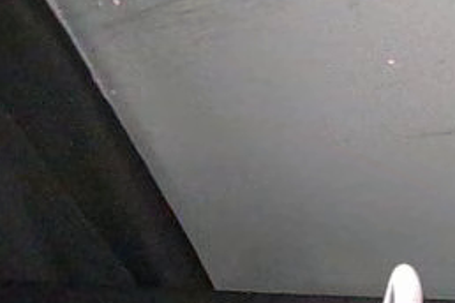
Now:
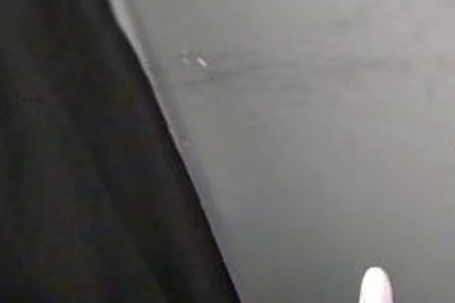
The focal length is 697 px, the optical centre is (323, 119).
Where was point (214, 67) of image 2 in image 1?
[130, 6]
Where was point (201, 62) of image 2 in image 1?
[116, 2]
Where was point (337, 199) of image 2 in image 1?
[275, 131]
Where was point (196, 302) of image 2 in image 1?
[147, 253]
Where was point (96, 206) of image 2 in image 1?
[26, 167]
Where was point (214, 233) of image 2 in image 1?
[157, 181]
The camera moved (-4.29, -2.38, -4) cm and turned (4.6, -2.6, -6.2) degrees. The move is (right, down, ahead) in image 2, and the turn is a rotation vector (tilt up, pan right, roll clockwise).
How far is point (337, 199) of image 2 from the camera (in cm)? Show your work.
Match in image 1: (275, 131)
Lens distortion: small
Corrected for the turn = (275, 131) rotated by (-4.6, 2.6, 6.2) degrees = (302, 183)
Disparity in x = 302 - 337 = -35 px
Pixels from centre = 302 - 323 = -21 px
Depth = (focal length * move right - pixels from centre * move ahead) / disparity = (697 * (-4.29) - (-21) * (-4)) / (-35) = (-2990.13 - 84) / (-35) = -3074.13 / (-35) = 87.8 cm
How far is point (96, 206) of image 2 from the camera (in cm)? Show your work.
Match in image 1: (26, 167)
Lens distortion: small
Corrected for the turn = (26, 167) rotated by (-4.6, 2.6, 6.2) degrees = (54, 192)
Disparity in x = 54 - 96 = -42 px
Pixels from centre = 54 - 323 = -269 px
Depth = (focal length * move right - pixels from centre * move ahead) / disparity = (697 * (-4.29) - (-269) * (-4)) / (-42) = (-2990.13 - 1076) / (-42) = -4066.13 / (-42) = 96.8 cm
